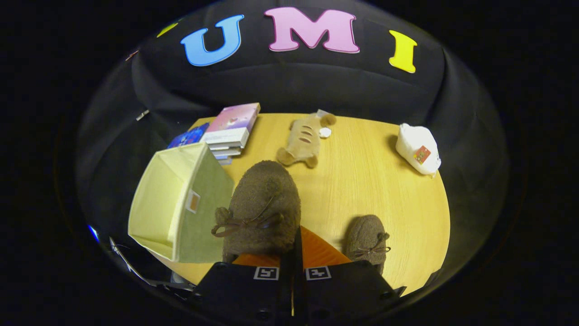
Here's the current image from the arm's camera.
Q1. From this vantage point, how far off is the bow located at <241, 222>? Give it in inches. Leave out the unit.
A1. 4.3

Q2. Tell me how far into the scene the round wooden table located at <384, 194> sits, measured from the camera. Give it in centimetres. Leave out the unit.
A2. 33.7

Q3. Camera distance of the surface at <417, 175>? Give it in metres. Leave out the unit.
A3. 0.355

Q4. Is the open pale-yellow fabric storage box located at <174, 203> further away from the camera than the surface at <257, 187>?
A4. yes

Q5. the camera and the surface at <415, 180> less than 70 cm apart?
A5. yes

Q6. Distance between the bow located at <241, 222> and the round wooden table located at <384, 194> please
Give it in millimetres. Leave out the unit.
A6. 366

